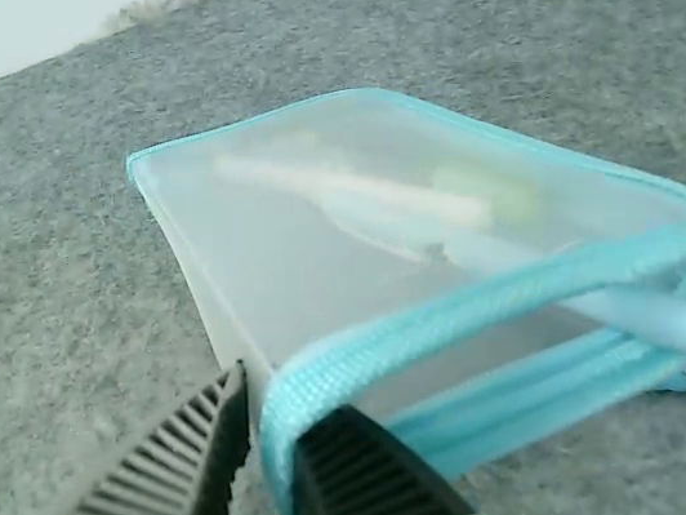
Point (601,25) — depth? The camera is 27.3 centimetres from point (601,25).
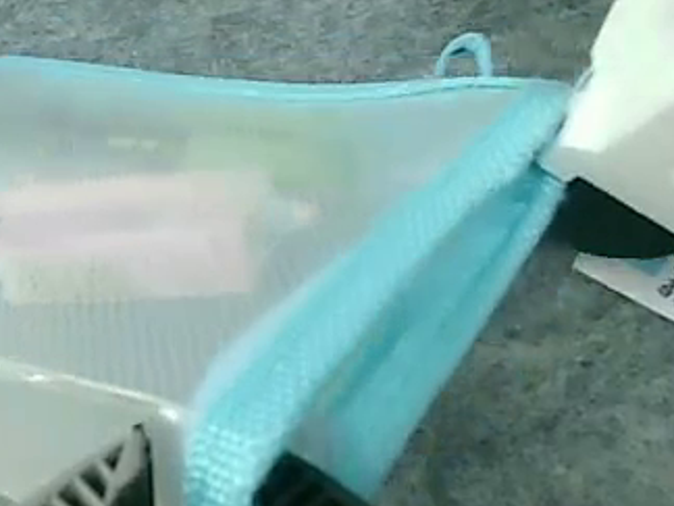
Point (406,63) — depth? The camera is 26.4 centimetres from point (406,63).
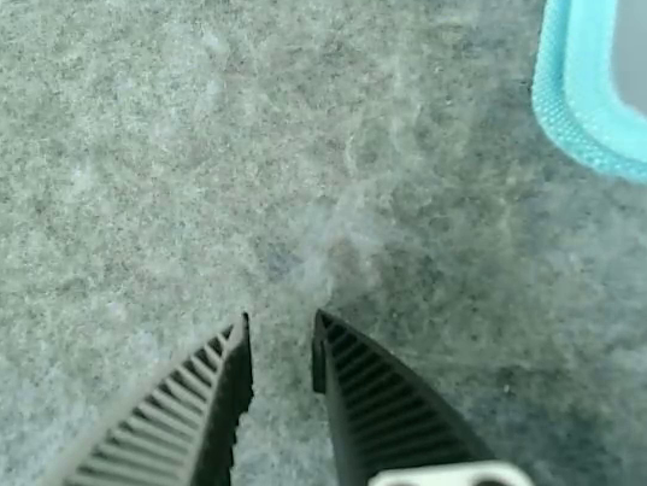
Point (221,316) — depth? The camera is 14.9 centimetres from point (221,316).
